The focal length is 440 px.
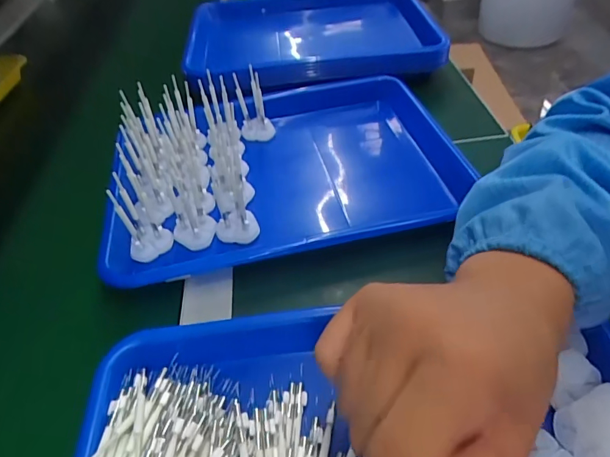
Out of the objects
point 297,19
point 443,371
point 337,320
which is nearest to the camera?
point 443,371

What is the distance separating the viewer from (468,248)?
274 mm

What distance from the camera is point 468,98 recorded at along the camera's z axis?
552 mm

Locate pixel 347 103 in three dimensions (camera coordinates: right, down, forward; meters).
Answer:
(0.052, -0.152, 0.532)

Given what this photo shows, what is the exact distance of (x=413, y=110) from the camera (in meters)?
0.539

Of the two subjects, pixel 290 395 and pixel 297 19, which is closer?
pixel 290 395

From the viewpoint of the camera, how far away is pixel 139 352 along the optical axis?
0.959 ft

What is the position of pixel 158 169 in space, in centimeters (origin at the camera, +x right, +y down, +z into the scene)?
(-14.6, -5.8, 43.4)

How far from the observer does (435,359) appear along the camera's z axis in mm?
162

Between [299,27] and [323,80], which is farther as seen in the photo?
[299,27]

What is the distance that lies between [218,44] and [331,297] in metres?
0.523

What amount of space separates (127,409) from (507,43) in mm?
2404

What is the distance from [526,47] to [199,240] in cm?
234.6

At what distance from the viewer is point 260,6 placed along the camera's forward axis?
70.7 cm

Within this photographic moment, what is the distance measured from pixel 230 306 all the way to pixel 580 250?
0.243 m

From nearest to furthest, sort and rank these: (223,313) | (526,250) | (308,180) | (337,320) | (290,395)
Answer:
(337,320), (526,250), (290,395), (223,313), (308,180)

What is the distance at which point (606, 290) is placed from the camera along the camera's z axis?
236 mm

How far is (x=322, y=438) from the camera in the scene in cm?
26.2

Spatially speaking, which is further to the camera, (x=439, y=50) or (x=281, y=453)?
(x=439, y=50)

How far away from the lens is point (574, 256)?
0.761 feet

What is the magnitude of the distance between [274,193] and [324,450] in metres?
0.246

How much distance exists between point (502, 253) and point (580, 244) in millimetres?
38

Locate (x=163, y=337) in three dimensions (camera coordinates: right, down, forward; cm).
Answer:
(-9.6, 7.5, 29.8)
